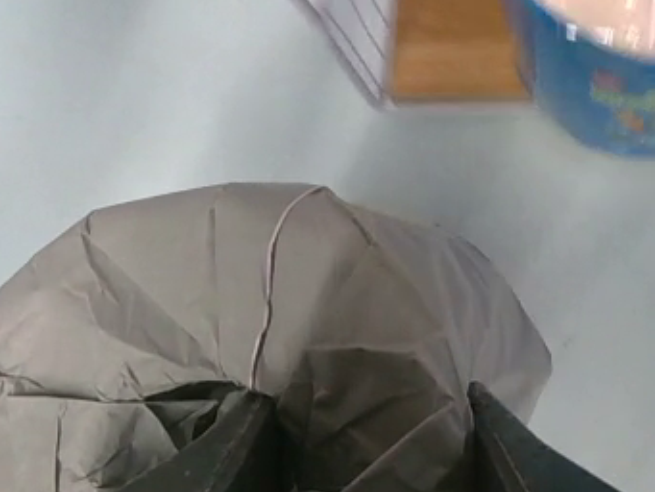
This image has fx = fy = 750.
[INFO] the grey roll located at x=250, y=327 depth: 13.0 centimeters
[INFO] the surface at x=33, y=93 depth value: 37.0 centimeters
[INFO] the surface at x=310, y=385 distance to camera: 12.5 centimeters
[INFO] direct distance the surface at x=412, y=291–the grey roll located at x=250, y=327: 2.8 centimeters
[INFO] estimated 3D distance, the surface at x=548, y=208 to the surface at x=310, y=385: 18.5 centimeters
